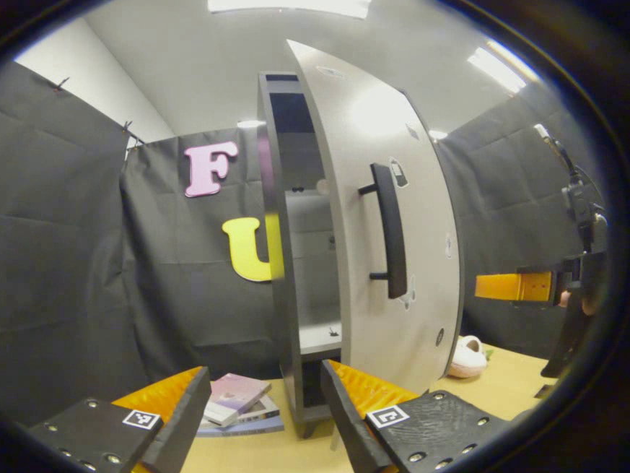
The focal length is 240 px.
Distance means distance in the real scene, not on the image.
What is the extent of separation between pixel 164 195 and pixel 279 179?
88.3cm

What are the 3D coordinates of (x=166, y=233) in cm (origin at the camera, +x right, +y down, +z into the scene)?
(-66.4, -2.0, 88.4)

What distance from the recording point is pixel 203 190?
1028 millimetres

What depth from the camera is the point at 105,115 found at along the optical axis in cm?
67.9

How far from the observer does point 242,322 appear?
2.853 feet

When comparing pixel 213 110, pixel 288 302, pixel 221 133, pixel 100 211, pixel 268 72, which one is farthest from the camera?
pixel 213 110

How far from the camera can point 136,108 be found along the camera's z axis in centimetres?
127.9

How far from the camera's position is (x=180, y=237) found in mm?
902

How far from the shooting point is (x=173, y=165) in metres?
1.00

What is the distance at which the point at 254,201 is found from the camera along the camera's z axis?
41.53 inches

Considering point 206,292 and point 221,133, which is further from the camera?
point 221,133

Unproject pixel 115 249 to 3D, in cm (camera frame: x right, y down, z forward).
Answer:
(-86.2, 5.9, 72.9)

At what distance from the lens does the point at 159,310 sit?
0.78 meters

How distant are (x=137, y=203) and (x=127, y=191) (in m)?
0.11

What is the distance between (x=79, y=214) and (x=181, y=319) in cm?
67.6

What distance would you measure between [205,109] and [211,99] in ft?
0.68

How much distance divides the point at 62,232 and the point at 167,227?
50.1 cm

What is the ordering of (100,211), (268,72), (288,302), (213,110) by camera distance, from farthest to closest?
(213,110) → (100,211) → (268,72) → (288,302)

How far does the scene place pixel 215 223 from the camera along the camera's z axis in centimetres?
97.5

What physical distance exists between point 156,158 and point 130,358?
1175 millimetres

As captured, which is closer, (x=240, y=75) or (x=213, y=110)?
(x=240, y=75)

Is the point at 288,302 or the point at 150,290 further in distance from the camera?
the point at 150,290

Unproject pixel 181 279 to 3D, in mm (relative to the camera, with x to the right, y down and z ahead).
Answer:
(-557, 211, 841)
